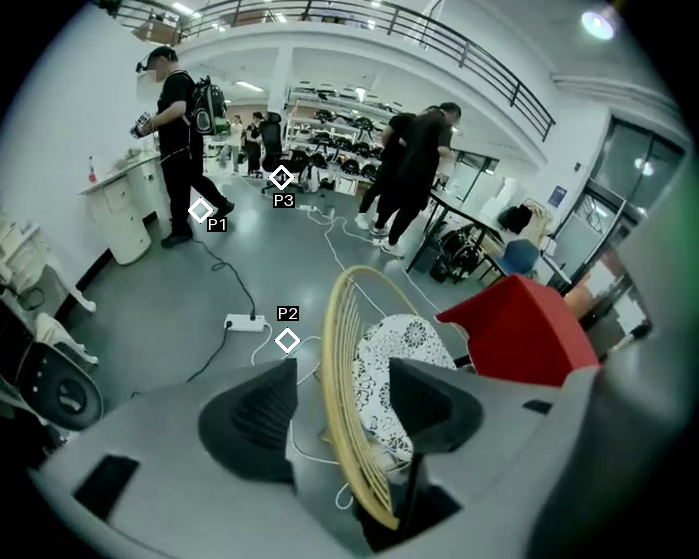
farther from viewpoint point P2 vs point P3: point P3
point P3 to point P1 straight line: 4.1 ft
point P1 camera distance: 5.0 ft
